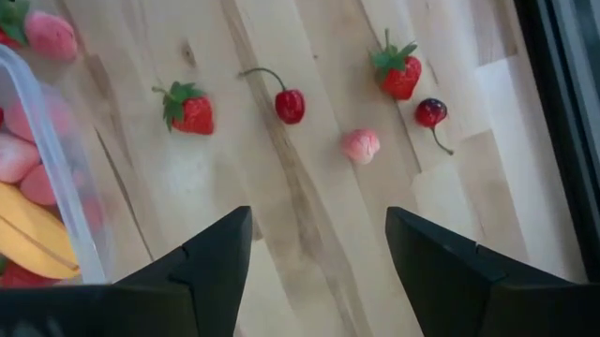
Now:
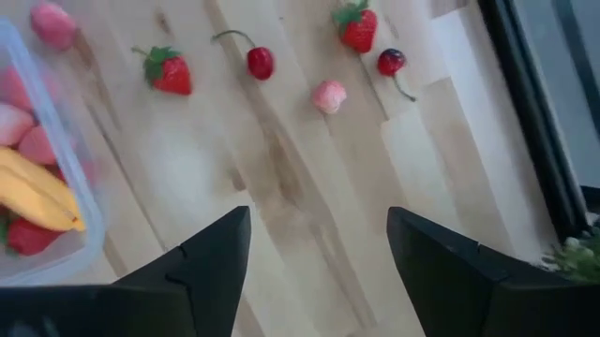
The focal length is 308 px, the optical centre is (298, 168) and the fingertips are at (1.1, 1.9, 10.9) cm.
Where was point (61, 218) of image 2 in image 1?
[59, 266]
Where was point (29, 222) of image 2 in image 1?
[24, 269]
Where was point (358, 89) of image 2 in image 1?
[392, 138]
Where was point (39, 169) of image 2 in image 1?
[39, 210]
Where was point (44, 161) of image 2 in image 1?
[45, 202]
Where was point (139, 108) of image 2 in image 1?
[154, 145]
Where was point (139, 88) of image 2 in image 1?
[156, 124]
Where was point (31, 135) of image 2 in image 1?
[34, 173]
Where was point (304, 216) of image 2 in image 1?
[322, 270]
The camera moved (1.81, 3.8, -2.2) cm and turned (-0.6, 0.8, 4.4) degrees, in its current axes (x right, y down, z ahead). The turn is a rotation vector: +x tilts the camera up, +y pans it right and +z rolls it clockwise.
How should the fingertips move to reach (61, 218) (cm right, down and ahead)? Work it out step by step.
Same point in image 1: (59, 266)
Lens distortion: small
Without the rotation = (59, 266) rotated by (0.6, -0.8, -4.4) degrees = (61, 282)
Parallax in y = 282 - 218 = 64 px
Pixels from centre = 282 - 168 = 114 px
Depth = (focal length · move down - pixels from centre · move ahead) / parallax = (308 · 3.8 - 114 · (-2.2)) / 64 = (1170.4 - (-250.8)) / 64 = 1421.2 / 64 = 22.2 cm
Right of the camera ≈ -17.3 cm
Down from the camera ≈ 3.7 cm
From the fingertips = (right, down, depth) - fingertips = (-17.3, 3.7, 22.2) - (1.1, 1.9, 10.9) = (-18.4, 1.8, 11.3) cm
Between the fingers? no
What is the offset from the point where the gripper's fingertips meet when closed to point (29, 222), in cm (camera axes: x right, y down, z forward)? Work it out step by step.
Same point in image 1: (24, 269)
Lens distortion: small
Without the rotation = (24, 269) rotated by (0.6, -0.8, -4.4) degrees = (26, 288)
Parallax in y = 288 - 222 = 66 px
Pixels from centre = 288 - 168 = 120 px
Depth = (focal length · move down - pixels from centre · move ahead) / parallax = (308 · 3.8 - 120 · (-2.2)) / 66 = (1170.4 - (-264)) / 66 = 1434.4 / 66 = 21.7 cm
Right of the camera ≈ -19.2 cm
Down from the camera ≈ 3.9 cm
From the fingertips = (right, down, depth) - fingertips = (-19.2, 3.9, 21.7) - (1.1, 1.9, 10.9) = (-20.3, 2.0, 10.8) cm
Between the fingers? no
